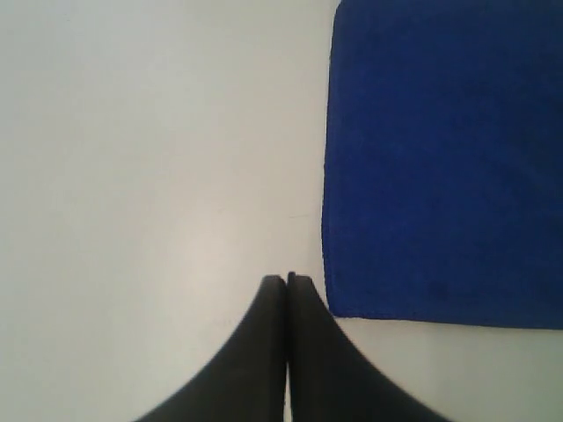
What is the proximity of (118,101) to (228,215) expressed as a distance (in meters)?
0.156

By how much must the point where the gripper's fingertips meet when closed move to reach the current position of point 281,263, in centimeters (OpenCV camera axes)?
(0.0, 2.3, 20.9)

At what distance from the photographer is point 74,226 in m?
0.361

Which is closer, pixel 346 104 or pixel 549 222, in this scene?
pixel 549 222

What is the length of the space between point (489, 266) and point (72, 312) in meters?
0.306

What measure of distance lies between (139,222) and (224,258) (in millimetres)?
79

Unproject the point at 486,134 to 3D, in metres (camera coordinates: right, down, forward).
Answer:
(0.152, -0.042, 0.320)

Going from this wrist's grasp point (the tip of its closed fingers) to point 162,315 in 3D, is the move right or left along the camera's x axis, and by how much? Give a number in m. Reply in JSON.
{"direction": "left", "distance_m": 0.090}

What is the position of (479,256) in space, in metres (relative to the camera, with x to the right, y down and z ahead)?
(0.135, 0.044, 0.294)

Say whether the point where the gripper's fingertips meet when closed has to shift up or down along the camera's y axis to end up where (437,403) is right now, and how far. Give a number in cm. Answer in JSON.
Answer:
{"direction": "down", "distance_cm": 10.6}

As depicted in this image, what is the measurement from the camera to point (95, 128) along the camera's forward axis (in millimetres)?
392

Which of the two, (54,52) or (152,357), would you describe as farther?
(54,52)

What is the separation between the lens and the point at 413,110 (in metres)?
0.334

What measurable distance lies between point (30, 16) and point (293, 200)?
1.126 feet

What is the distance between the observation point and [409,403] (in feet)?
0.208

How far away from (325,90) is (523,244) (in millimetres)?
193

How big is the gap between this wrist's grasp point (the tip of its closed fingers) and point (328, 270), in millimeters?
197

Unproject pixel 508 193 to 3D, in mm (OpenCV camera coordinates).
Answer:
(159, 2, 304)

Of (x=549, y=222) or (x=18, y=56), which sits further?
(x=18, y=56)

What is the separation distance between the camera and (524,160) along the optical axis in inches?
12.19

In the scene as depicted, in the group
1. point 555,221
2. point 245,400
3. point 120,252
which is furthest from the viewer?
point 120,252

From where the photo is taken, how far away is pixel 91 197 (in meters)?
0.368

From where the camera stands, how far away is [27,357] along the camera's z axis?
0.329m

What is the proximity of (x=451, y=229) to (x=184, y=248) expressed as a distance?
7.87 inches

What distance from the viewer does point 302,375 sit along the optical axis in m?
0.074

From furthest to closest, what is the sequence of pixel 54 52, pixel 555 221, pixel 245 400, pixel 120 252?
pixel 54 52 > pixel 120 252 > pixel 555 221 > pixel 245 400

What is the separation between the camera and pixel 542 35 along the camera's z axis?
332mm
